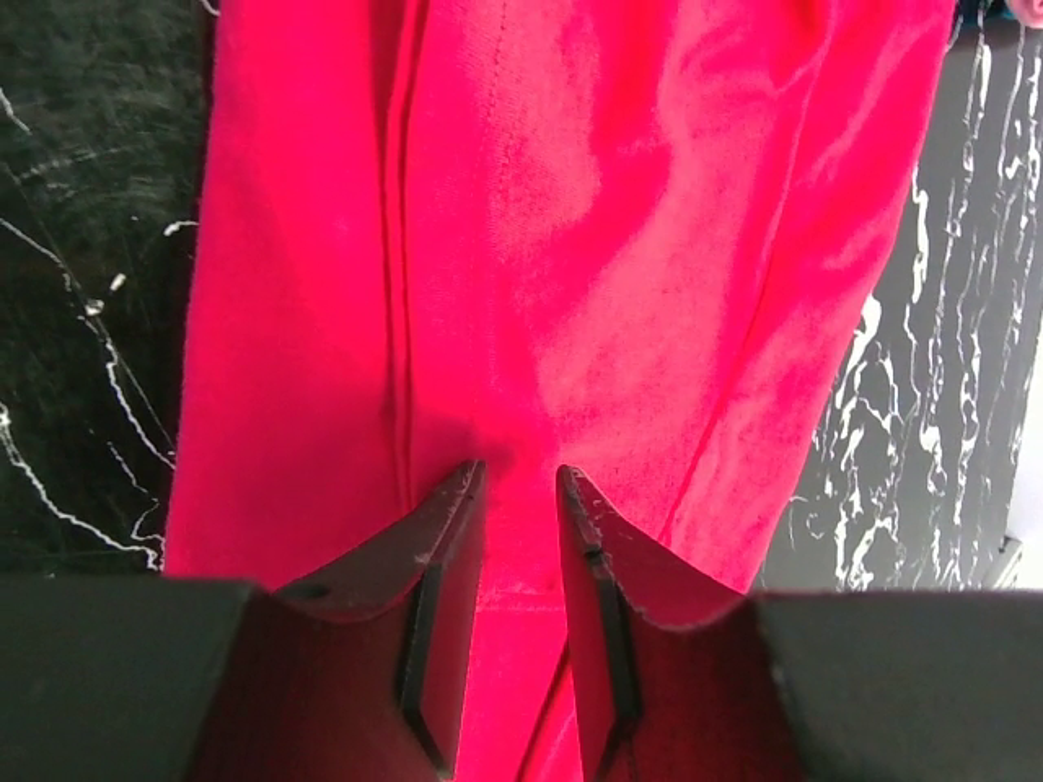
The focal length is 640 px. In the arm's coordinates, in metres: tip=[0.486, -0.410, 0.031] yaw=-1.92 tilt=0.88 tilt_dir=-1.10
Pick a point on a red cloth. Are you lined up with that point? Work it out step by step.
Red cloth: pixel (523, 235)
Going straight down, the gripper lands at: (511, 477)
Error right in the picture ~ 0.004 m
Error up in the picture ~ 0.056 m
Picture right, in the arm's axes = (cos(yaw), sin(yaw)) = (cos(-1.92), sin(-1.92)) = (-0.342, -0.940)
Picture up, in the arm's axes = (-sin(yaw), cos(yaw)) = (0.940, -0.342)
Move = error right * picture right + error up * picture up = 0.004 * (-0.342, -0.940) + 0.056 * (0.940, -0.342) = (0.051, -0.023) m
New position = tip + move = (0.486, -0.410) + (0.051, -0.023) = (0.537, -0.433) m
Length of the move = sqrt(0.051**2 + (-0.023)**2) = 0.056 m
Lined up (within 0.02 m)? 0.056 >= 0.02, so no
